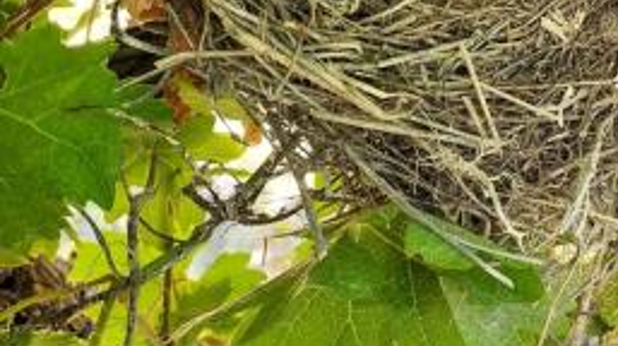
[request] What's the 3D distance the grape leaf at (385, 335) to the bird nest at (429, 27) in inches?
[reply] 3.4
[request] For this image, determine the depth of the grape leaf at (385, 335). (in inches)
[reply] 19.2
